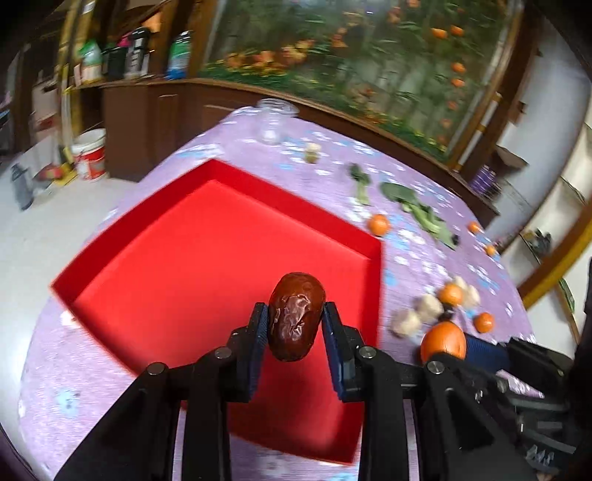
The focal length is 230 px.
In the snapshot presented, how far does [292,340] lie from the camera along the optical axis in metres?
0.10

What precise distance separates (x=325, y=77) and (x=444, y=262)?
1227mm

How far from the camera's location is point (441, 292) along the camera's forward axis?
0.855 feet

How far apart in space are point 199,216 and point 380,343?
22.8 cm

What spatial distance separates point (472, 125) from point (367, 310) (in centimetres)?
165.4

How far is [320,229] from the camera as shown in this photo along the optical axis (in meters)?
0.27

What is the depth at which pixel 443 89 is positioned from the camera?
0.96 meters

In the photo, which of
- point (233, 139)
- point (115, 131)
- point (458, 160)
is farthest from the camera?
point (458, 160)

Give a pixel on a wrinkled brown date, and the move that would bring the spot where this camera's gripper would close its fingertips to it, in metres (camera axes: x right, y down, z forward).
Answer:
[295, 315], offset (0.000, -0.003, -0.023)

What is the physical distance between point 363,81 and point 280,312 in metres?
1.43

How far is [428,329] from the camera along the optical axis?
0.23 metres

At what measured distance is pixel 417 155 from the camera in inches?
48.25

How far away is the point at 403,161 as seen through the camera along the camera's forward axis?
1272 mm

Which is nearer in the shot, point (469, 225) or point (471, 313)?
point (471, 313)

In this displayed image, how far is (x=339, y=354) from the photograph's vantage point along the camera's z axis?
78mm

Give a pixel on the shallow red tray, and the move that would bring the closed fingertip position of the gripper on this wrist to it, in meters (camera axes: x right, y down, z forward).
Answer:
(207, 236), offset (-0.086, -0.047, 0.083)

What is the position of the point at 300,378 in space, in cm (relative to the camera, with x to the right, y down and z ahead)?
(0.4, 9.8, 15.3)

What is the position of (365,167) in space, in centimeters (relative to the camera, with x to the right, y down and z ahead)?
(17.2, -19.9, 51.2)

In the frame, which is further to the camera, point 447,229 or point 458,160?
point 458,160
